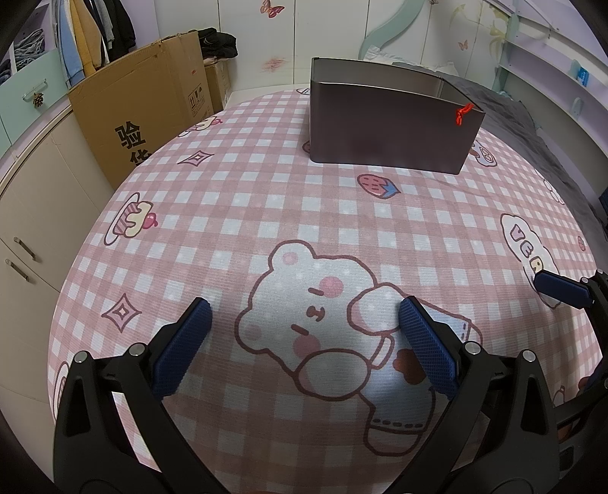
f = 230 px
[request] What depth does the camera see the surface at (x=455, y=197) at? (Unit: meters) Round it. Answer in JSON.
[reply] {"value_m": 0.16}
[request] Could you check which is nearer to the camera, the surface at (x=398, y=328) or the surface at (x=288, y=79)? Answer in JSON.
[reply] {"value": "surface at (x=398, y=328)"}
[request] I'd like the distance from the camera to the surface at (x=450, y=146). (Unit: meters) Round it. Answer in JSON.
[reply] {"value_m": 0.16}
